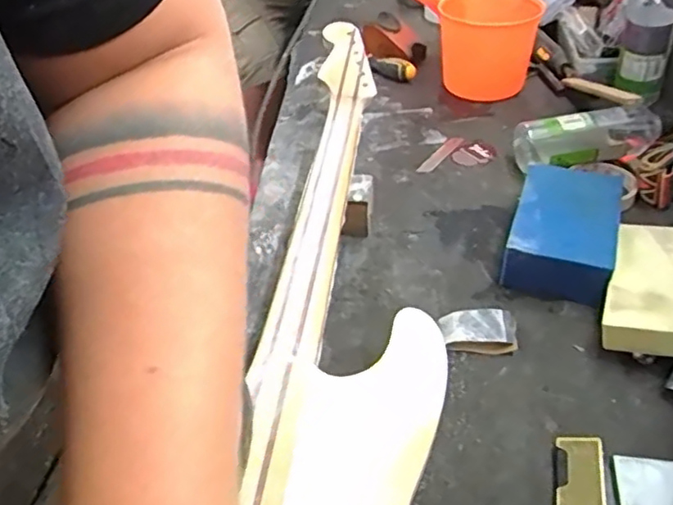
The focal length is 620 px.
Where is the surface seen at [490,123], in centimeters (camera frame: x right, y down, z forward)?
(22.6, -18.9, 90.0)

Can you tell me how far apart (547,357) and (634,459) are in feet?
0.404

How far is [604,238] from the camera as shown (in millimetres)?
615

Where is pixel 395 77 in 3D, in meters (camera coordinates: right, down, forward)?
(0.098, -0.292, 1.029)

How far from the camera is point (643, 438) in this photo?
50.5 centimetres

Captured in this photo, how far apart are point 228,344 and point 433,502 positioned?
30.3 centimetres

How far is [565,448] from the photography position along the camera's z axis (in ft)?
1.612

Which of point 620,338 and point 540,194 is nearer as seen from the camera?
point 620,338

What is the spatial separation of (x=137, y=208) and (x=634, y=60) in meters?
0.834

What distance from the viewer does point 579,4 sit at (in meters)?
1.080

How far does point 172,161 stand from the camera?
251 mm

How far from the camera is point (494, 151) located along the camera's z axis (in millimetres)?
841

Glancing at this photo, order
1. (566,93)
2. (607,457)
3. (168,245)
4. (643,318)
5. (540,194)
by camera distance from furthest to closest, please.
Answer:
(566,93), (540,194), (643,318), (607,457), (168,245)

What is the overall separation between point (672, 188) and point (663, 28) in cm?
23.3

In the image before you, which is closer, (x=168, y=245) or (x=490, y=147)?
(x=168, y=245)

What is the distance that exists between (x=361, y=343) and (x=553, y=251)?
207 mm

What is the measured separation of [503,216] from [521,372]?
0.233m

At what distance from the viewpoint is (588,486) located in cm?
46.4

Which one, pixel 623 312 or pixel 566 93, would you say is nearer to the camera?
pixel 623 312

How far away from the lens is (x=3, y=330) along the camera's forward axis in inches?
7.95

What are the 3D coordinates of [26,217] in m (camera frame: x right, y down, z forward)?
(-0.115, -0.013, 0.229)

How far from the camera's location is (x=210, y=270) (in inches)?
9.91

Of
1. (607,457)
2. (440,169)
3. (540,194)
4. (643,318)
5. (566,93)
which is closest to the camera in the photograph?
(607,457)
